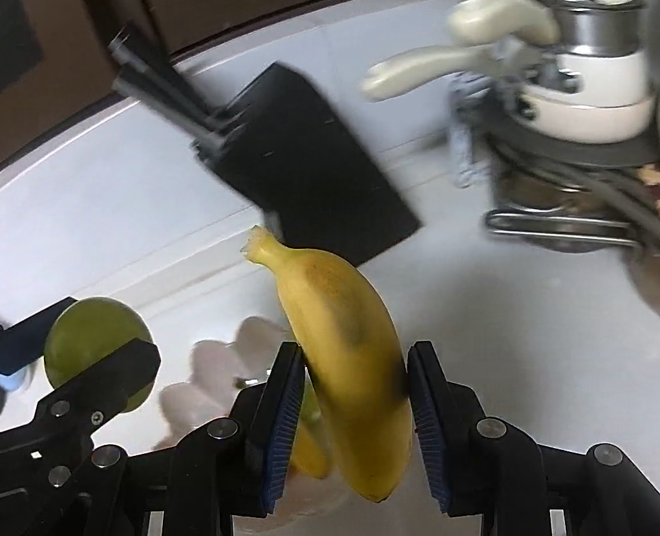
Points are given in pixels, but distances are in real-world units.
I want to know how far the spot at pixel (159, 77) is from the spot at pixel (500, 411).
Approximately 0.382 m.

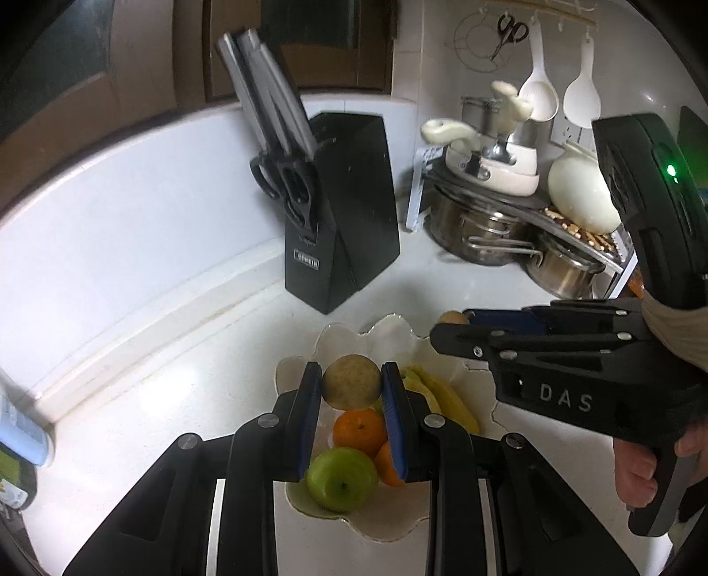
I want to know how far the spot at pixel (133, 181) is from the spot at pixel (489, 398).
Approximately 0.389 m.

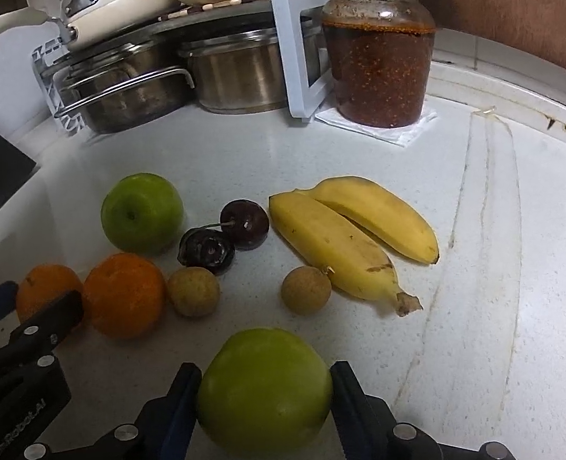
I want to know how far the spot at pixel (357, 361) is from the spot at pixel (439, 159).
Approximately 0.189 m.

